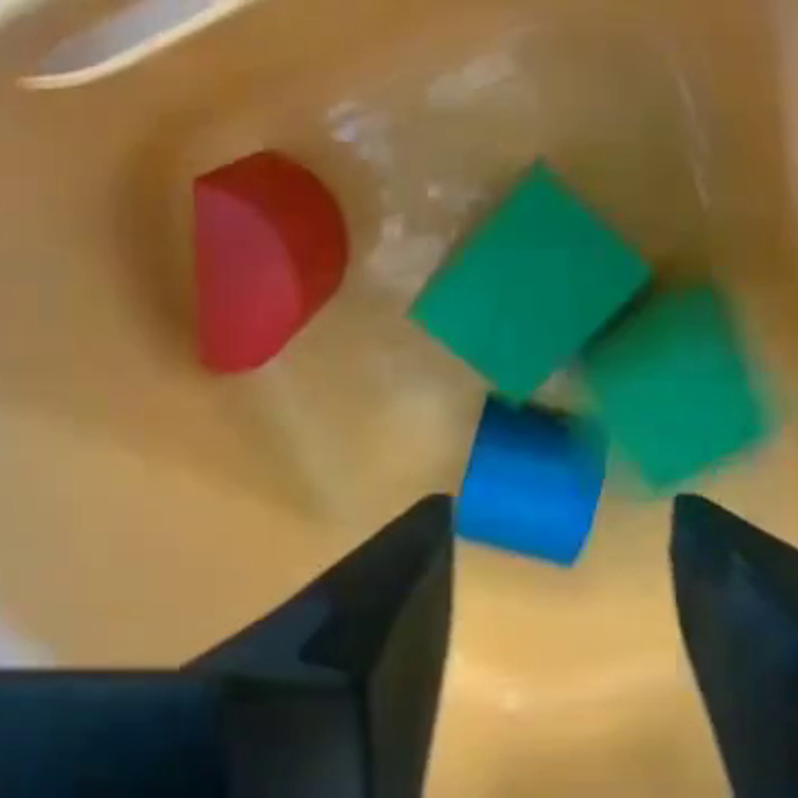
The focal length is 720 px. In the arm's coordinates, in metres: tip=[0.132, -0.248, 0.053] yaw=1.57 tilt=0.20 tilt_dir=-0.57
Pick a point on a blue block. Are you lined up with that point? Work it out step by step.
Blue block: at (533, 482)
Spot straight below the gripper: (576, 395)
Offset right in the image: about -0.008 m
Offset up in the image: about -0.016 m
Image right, in the arm's axes = (cos(yaw), sin(yaw)) = (cos(1.57), sin(1.57)) = (0.001, 1.000)
Image up, in the arm's axes = (-sin(yaw), cos(yaw)) = (-1.000, 0.001)
Move = offset right * image right + offset up * image up = -0.008 * (0.001, 1.000) + (-0.016) * (-1.000, 0.001) = (0.016, -0.008) m
Target = tip + move = (0.132, -0.248) + (0.016, -0.008) = (0.148, -0.256) m
Length of the move = sqrt(0.016^2 + (-0.008)^2) = 0.018 m
Lined up (within 0.02 m)? 0.018 < 0.02, so yes
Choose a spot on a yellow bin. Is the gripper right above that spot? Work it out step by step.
Yellow bin: at (58, 533)
Spot straight below the gripper: (576, 395)
Offset right in the image: about -0.089 m
Offset up in the image: about -0.010 m
Image right, in the arm's axes = (cos(yaw), sin(yaw)) = (cos(1.57), sin(1.57)) = (0.001, 1.000)
Image up, in the arm's axes = (-sin(yaw), cos(yaw)) = (-1.000, 0.001)
Move = offset right * image right + offset up * image up = -0.089 * (0.001, 1.000) + (-0.010) * (-1.000, 0.001) = (0.010, -0.089) m
Target = tip + move = (0.132, -0.248) + (0.010, -0.089) = (0.142, -0.337) m
Length of the move = sqrt(0.010^2 + (-0.089)^2) = 0.090 m
Lined up (within 0.02 m)? 0.090 >= 0.02, so no
